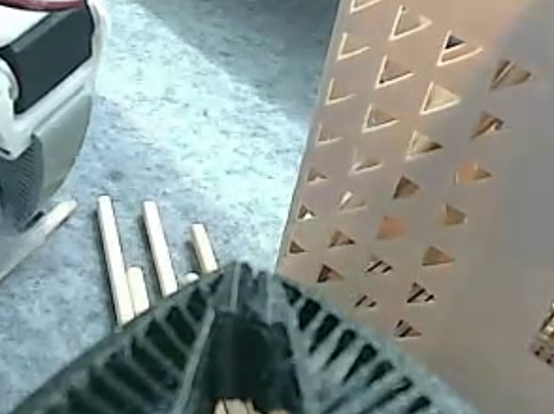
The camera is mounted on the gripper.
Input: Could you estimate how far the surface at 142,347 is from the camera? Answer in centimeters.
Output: roughly 10.5 cm
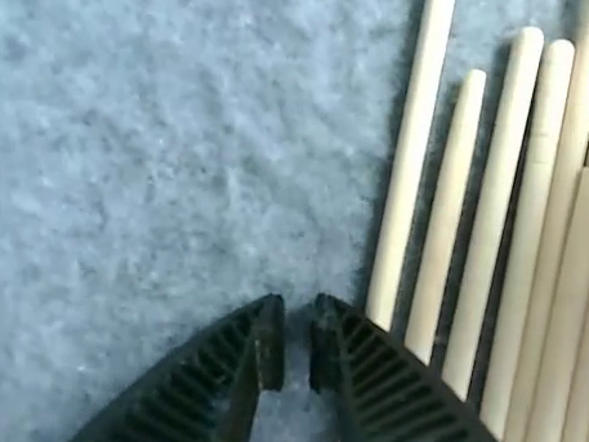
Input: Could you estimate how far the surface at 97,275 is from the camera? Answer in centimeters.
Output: roughly 11.0 cm
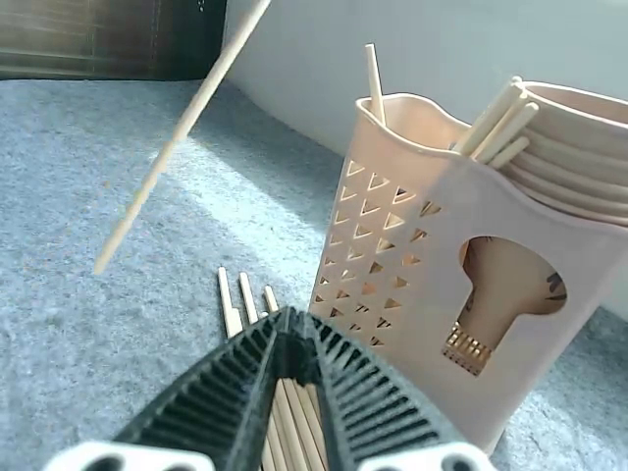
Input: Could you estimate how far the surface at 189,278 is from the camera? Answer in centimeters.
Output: roughly 32.3 cm
